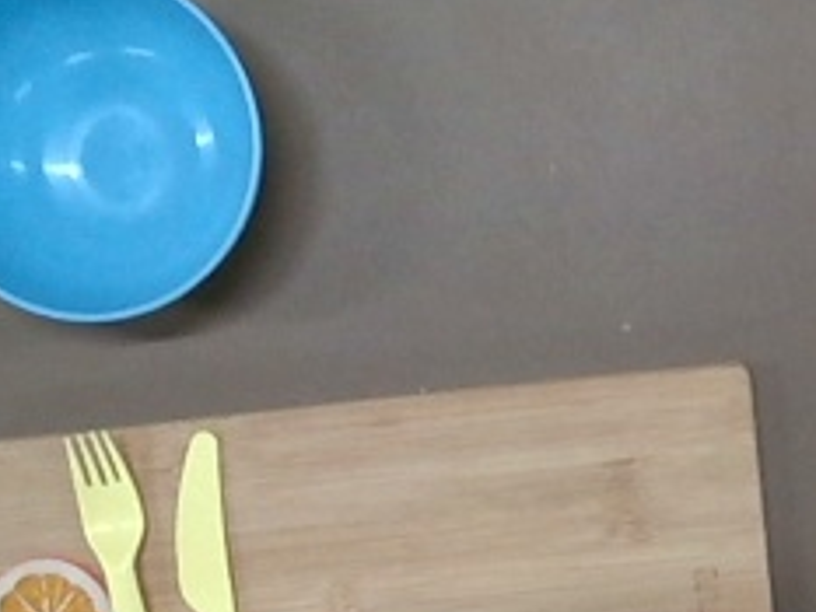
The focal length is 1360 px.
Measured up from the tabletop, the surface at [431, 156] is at 0.0 in.
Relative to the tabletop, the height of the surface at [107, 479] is 0.7 in.
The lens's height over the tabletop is 22.7 in.
